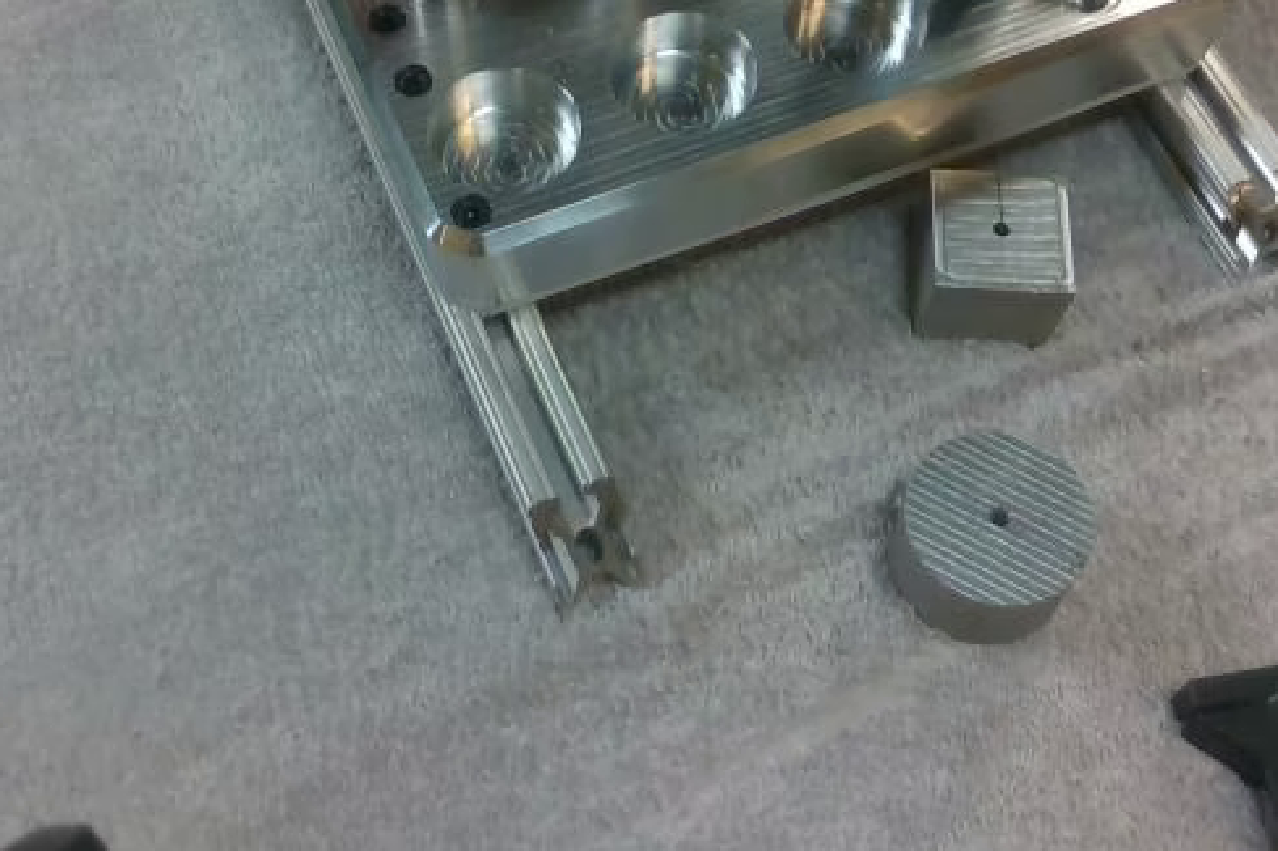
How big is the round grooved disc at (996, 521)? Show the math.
True span: about 5.3 cm
Edge pixels: (943, 629), (1033, 448)
Span in pixels = sqrt((1033 - 943)^2 + (629 - 448)^2) = 202 px
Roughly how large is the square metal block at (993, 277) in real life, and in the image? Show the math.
True span: about 4.7 cm
Edge pixels: (993, 174), (993, 339)
Span in pixels = 339 - 174 = 165 px
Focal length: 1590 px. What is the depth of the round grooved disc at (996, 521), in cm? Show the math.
Depth = focal length * true span / span in pixels = 1590 * 5.3 / 202 = 41.7 cm
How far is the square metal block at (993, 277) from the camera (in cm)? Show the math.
Depth = focal length * true span / span in pixels = 1590 * 4.7 / 165 = 45.3 cm
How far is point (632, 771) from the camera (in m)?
0.41
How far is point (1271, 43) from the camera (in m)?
0.52
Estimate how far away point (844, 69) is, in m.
0.44
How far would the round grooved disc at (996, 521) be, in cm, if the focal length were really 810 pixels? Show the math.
Depth = focal length * true span / span in pixels = 810 * 5.3 / 202 = 21.3 cm
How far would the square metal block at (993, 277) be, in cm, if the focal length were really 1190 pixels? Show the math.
Depth = focal length * true span / span in pixels = 1190 * 4.7 / 165 = 33.9 cm
